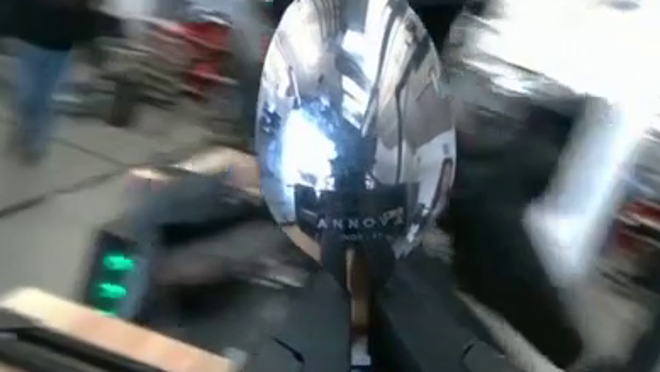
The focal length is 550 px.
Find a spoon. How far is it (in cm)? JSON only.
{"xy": [352, 123], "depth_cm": 9.3}
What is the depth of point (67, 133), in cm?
492.0
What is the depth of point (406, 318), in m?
0.082
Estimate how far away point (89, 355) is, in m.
0.698
